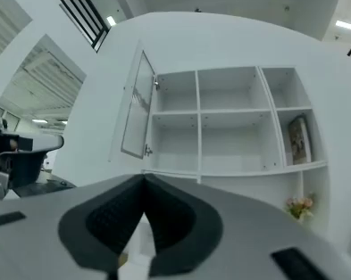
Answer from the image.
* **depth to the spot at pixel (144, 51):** 63.9cm
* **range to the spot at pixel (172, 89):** 100.7cm
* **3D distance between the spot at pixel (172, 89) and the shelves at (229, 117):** 48.9cm
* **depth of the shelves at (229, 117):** 77.2cm
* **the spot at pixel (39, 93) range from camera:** 197.3cm
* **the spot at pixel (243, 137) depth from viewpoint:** 90.1cm
